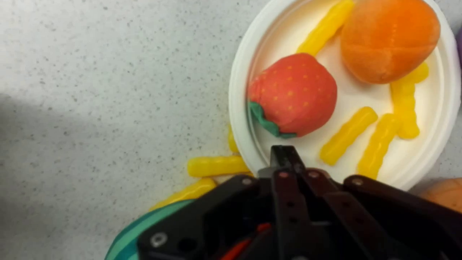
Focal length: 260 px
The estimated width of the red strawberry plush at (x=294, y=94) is 2.0 inches.
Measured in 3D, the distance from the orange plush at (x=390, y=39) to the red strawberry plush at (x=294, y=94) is 2.5 inches.
